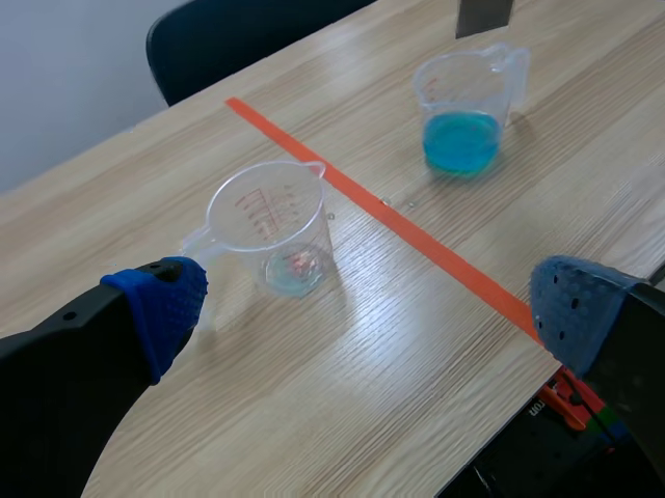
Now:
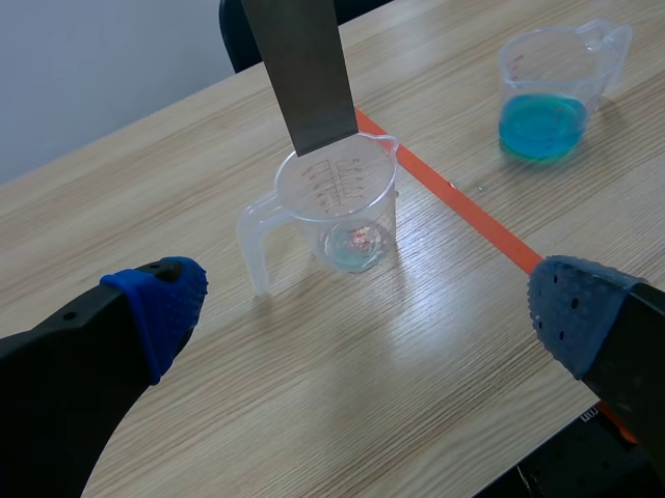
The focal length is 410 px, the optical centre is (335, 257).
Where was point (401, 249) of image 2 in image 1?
[341, 269]
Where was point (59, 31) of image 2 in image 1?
out of view
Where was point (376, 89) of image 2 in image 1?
[308, 116]
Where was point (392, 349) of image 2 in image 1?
[338, 369]
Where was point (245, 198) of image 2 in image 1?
[184, 232]
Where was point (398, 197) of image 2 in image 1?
[334, 219]
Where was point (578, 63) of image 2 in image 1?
[487, 83]
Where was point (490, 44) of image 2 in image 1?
[412, 67]
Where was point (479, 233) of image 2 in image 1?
[413, 247]
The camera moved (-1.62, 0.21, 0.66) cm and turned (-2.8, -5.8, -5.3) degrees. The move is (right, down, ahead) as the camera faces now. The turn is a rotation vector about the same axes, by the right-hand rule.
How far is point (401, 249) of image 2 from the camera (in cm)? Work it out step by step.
In image 1: (341, 269)
Lens distortion: small
With the camera's turn undone = (341, 269) rotated by (2.8, 5.8, 5.3) degrees = (382, 251)
Disparity in x = 382 - 401 = -19 px
Pixels from centre = 382 - 335 = 47 px
Depth = (focal length * move right - pixels from centre * move ahead) / disparity = (410 * (-1.62) - 47 * 0.66) / (-19) = (-664.2 - 31.02) / (-19) = -695.22 / (-19) = 36.6 cm
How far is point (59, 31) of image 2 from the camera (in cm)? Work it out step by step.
In image 1: out of view, so can't triangulate
Estimated depth: about 78.7 cm
